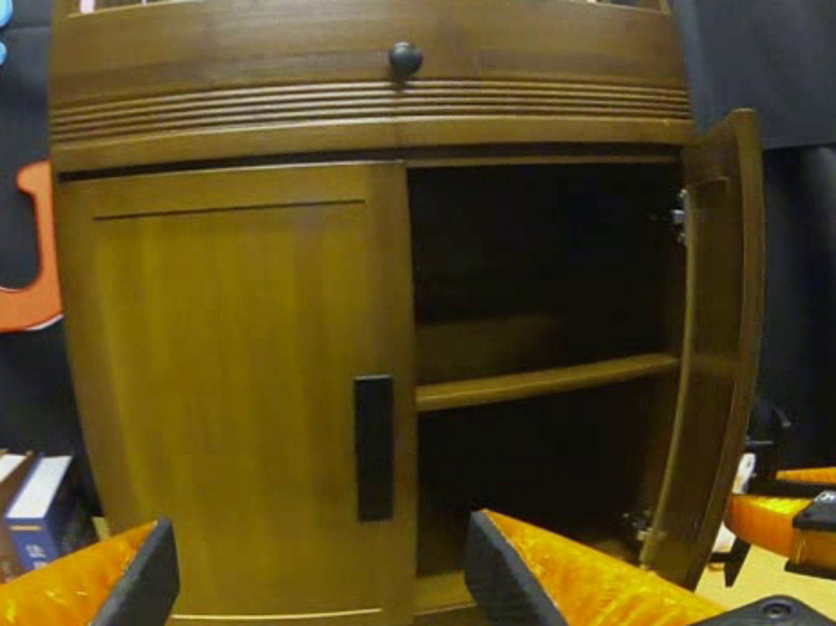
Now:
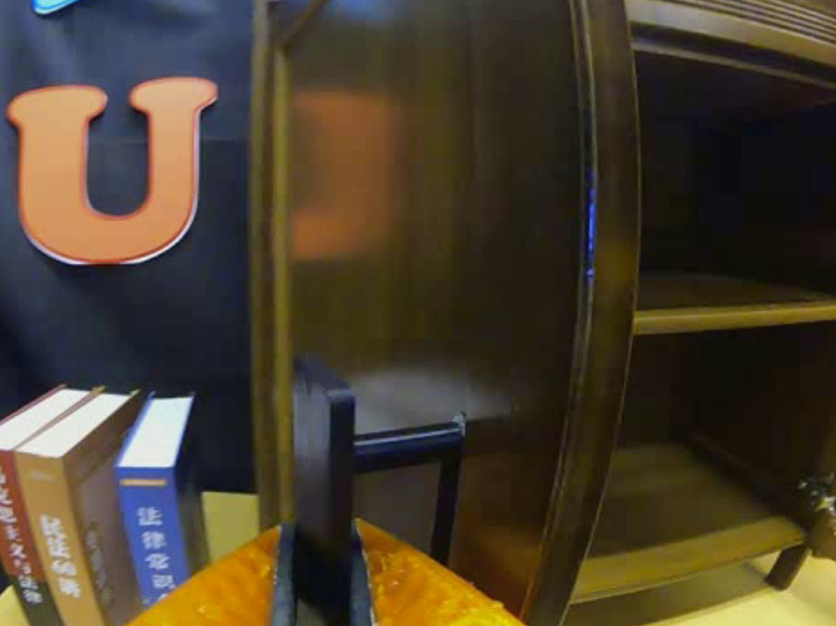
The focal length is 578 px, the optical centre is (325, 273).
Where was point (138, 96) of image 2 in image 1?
[23, 179]
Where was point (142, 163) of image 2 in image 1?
[32, 240]
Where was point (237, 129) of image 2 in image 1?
hidden
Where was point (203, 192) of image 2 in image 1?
hidden
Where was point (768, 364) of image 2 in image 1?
[599, 399]
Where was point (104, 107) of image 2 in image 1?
out of view
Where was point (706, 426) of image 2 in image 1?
[558, 448]
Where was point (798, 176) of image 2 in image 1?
[615, 228]
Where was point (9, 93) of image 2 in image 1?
out of view
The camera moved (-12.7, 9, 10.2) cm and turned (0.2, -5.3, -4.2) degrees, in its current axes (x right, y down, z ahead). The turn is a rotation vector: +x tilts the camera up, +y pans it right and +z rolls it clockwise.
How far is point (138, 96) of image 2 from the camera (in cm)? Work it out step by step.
In image 1: (23, 179)
Lens distortion: too large to triangulate
Estimated depth ≈ 78.5 cm
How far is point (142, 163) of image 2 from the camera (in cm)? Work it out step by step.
In image 1: (32, 240)
Lens distortion: too large to triangulate
Estimated depth ≈ 79.5 cm
